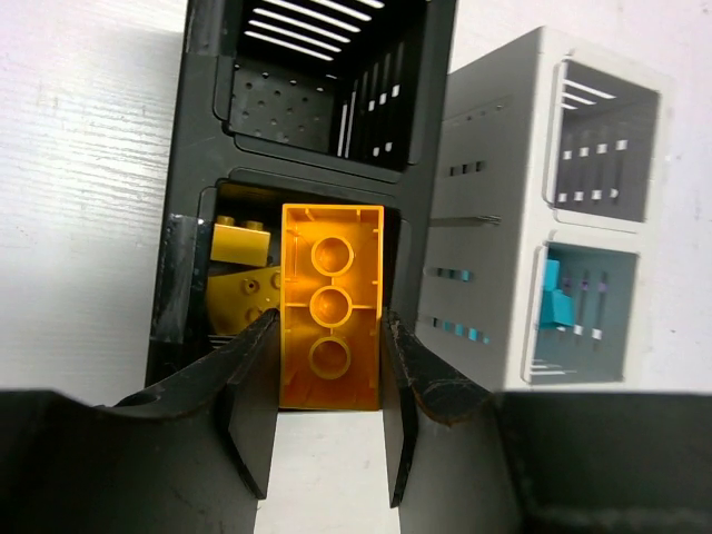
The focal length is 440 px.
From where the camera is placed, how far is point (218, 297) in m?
0.224

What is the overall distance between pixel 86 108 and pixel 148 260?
0.305 feet

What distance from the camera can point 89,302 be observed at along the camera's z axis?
0.838 ft

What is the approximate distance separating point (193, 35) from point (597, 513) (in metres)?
0.169

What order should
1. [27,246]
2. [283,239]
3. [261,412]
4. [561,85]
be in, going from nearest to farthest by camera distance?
[261,412] → [283,239] → [561,85] → [27,246]

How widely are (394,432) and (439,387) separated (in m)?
0.019

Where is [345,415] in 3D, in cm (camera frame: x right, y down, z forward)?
(-0.2, 10.8, 32.7)

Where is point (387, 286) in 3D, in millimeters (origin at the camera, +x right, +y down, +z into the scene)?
(17, 7, 188)

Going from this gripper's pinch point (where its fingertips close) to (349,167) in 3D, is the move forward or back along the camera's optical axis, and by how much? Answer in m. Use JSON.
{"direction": "forward", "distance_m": 0.023}

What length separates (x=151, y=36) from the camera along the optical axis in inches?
10.13

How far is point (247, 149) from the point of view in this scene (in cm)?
15.7

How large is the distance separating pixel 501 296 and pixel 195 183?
0.155 metres

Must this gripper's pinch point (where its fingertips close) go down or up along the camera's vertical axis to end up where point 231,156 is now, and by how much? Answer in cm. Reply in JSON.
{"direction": "up", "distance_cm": 5.8}

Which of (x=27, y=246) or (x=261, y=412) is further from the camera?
(x=27, y=246)

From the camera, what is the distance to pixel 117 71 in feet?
0.826

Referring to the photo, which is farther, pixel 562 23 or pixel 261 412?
pixel 562 23

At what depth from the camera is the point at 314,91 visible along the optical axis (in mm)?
273

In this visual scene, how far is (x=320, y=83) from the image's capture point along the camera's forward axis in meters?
0.274

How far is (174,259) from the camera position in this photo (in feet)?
0.494

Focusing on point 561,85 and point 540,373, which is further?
point 540,373

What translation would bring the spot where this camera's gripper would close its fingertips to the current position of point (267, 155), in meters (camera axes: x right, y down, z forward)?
(-0.024, -0.059, 0.011)

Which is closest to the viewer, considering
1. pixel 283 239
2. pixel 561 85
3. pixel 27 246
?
pixel 283 239

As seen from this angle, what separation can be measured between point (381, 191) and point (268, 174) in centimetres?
4.7

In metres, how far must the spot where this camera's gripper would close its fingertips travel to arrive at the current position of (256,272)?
0.089

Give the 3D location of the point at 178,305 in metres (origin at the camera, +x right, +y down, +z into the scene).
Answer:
(-0.059, 0.012, 0.152)

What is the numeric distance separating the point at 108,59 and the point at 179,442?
0.268 metres

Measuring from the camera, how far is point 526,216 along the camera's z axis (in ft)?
0.697
